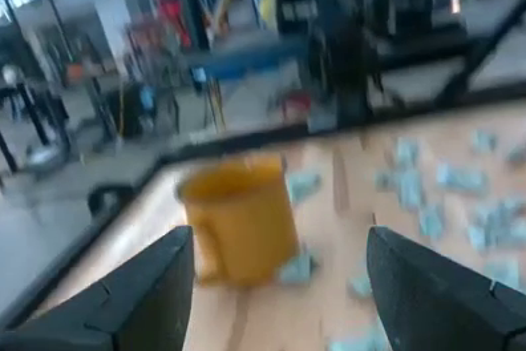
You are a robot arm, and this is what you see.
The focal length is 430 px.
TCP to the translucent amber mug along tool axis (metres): 0.23
